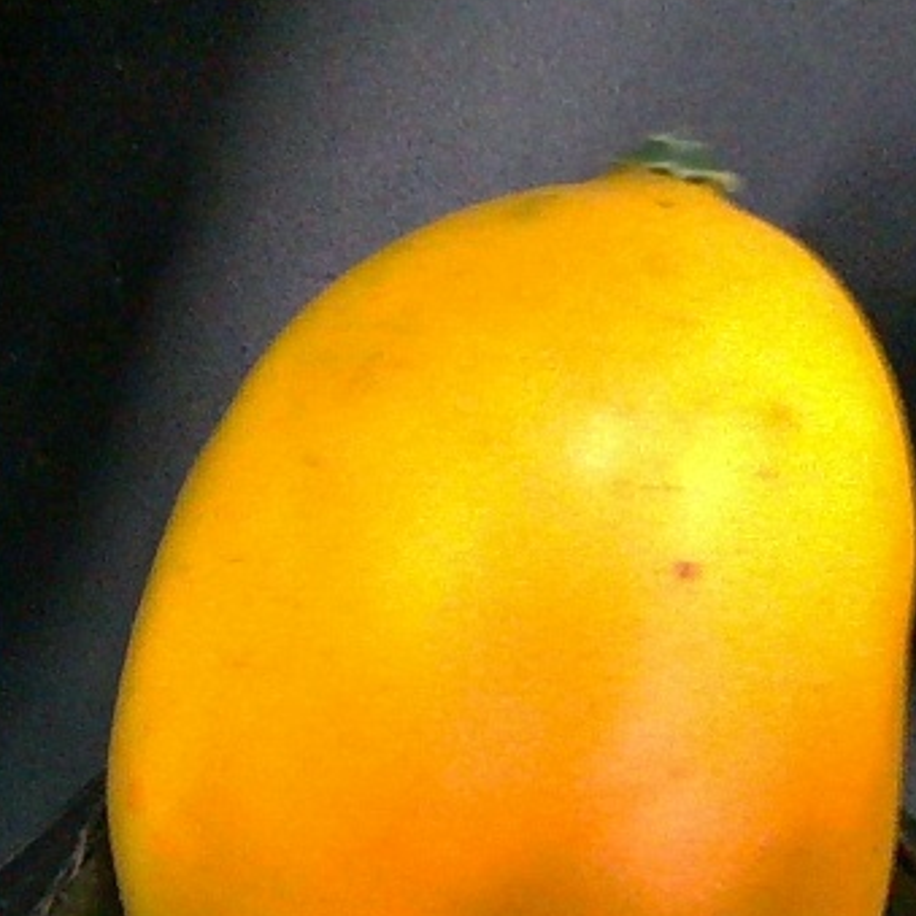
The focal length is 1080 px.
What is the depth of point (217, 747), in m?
0.07
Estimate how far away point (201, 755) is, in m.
0.07
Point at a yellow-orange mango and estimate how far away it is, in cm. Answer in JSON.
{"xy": [530, 698], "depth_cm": 6.5}
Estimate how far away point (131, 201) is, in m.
0.12
